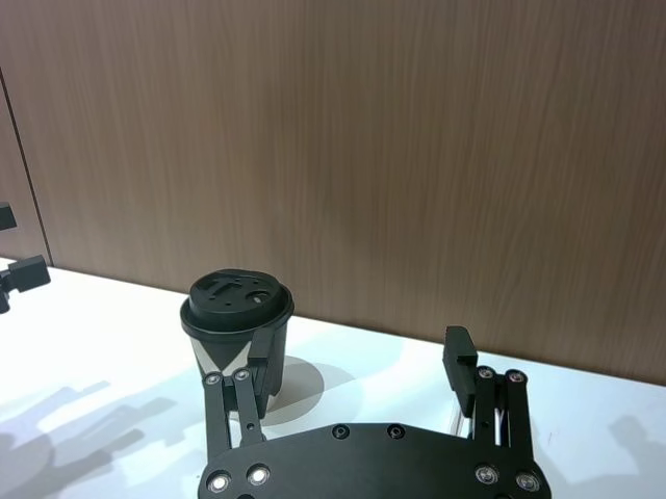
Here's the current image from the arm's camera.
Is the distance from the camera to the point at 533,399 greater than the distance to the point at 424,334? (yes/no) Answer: no
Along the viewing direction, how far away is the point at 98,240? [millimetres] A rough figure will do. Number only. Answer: 575
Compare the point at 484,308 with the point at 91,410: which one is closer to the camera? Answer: point at 91,410
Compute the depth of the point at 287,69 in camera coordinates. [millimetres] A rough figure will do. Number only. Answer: 393
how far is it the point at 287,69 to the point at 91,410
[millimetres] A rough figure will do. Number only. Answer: 358
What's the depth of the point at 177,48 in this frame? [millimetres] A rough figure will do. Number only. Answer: 423
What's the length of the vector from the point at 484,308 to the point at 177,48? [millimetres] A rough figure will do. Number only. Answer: 417
